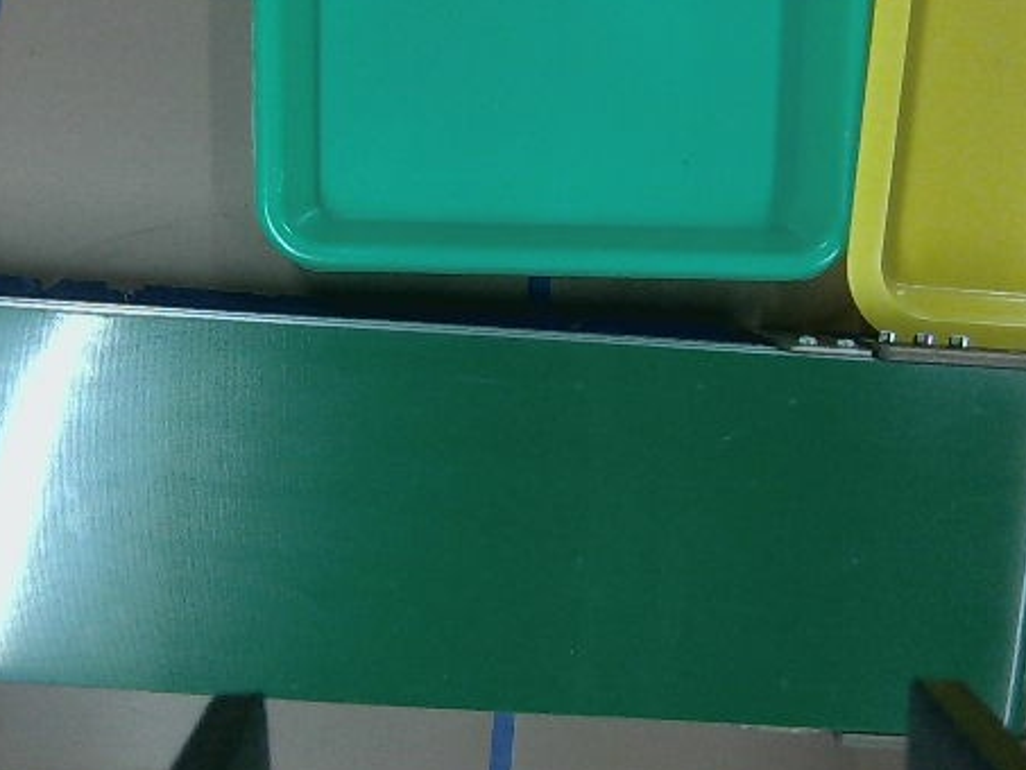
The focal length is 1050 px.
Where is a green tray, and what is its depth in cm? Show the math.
Pixel: (567, 14)
Opposite edges: (257, 32), (866, 32)
Span in the image = 866 - 257 = 609 px
Actual span ≈ 24.9 cm
Distance = focal length * actual span / span in the image = 1050 * 24.9 / 609 = 42.9 cm
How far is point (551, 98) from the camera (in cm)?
45.6
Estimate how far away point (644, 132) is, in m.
0.458
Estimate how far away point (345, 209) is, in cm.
46.1
